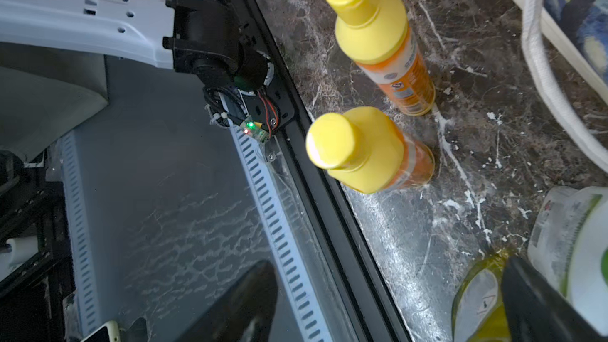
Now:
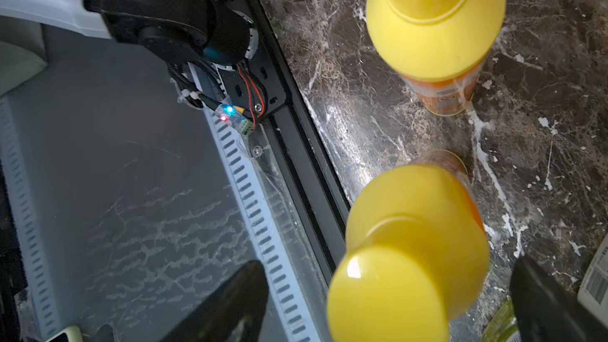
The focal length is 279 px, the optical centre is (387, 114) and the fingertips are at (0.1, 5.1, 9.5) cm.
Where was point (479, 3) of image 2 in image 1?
[387, 13]
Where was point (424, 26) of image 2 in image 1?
[359, 29]
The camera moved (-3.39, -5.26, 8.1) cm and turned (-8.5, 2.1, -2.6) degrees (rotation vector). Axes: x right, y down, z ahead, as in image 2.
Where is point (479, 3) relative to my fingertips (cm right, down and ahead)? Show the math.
Match in image 1: (387, 13)
Lens distortion: small
Without the rotation = (387, 13) rotated by (8.5, -2.1, 2.6) degrees = (382, -37)
Shift in x = 382 - 479 = -97 px
Pixels from centre = 382 - 387 = -5 px
Depth = (focal length * move right - pixels from centre * move ahead) / shift = (279 * (-3.39) - (-5) * 8.1) / (-97) = (-945.81 - (-40.5)) / (-97) = -905.31 / (-97) = 9.3 cm
Right of the camera: about 3.1 cm
Down from the camera: about -3.5 cm
From the fingertips = (right, down, depth) - fingertips = (3.1, -3.5, 9.3) - (0.1, 5.1, 9.5) = (3.0, -8.6, -0.2) cm
Between the fingers? no
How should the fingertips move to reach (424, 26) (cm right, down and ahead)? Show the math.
Match in image 1: (359, 29)
Lens distortion: small
Without the rotation = (359, 29) rotated by (8.5, -2.1, 2.6) degrees = (352, -21)
Shift in x = 352 - 424 = -72 px
Pixels from centre = 352 - 387 = -35 px
Depth = (focal length * move right - pixels from centre * move ahead) / shift = (279 * (-3.39) - (-35) * 8.1) / (-72) = (-945.81 - (-283.5)) / (-72) = -662.31 / (-72) = 9.2 cm
Right of the camera: about 1.2 cm
Down from the camera: about -2.7 cm
From the fingertips = (right, down, depth) - fingertips = (1.2, -2.7, 9.2) - (0.1, 5.1, 9.5) = (1.1, -7.8, -0.3) cm
Between the fingers? no
